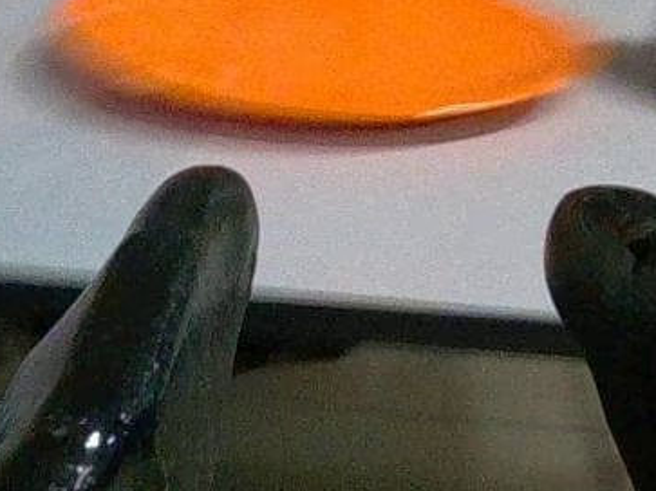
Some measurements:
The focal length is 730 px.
Input: camera-to-spot at (94, 65) minus camera-to-spot at (255, 154) in inches?
Output: Close to 1.5 in.
Input: Checking: how far is the spot at (380, 174) from my camera right now in inches?
Output: Roughly 9.0 in.
Input: What's the depth of the spot at (129, 157) in this frame in inches?
Output: 8.7 in or so.
Input: At what distance from the camera does the spot at (17, 176) appear in inches?
Output: 8.3 in from the camera.
